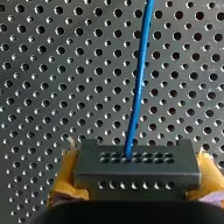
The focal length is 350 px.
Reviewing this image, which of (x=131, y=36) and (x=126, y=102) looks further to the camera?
(x=126, y=102)

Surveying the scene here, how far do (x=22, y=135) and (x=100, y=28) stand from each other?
156 mm

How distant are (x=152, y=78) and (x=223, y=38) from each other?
0.08 meters

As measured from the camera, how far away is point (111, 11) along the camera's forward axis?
0.35m

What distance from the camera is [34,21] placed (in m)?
0.37

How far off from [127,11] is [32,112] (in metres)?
0.15

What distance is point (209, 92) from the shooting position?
36.6cm

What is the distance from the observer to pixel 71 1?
353mm

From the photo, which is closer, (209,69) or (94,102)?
(209,69)

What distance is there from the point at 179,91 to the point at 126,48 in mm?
71

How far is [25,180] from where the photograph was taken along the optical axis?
43.5 cm

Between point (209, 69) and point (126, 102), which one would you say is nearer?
point (209, 69)

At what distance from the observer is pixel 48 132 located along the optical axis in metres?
0.41

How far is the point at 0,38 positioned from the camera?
1.238ft

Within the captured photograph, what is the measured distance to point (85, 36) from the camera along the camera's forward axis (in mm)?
363

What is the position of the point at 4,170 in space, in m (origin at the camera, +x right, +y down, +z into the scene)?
(-0.130, 0.071, 0.435)

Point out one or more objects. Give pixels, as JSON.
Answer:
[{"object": "connector", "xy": [134, 166]}, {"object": "blue cable", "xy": [140, 69]}]

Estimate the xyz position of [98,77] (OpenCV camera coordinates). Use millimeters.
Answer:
(-14, -37, 376)
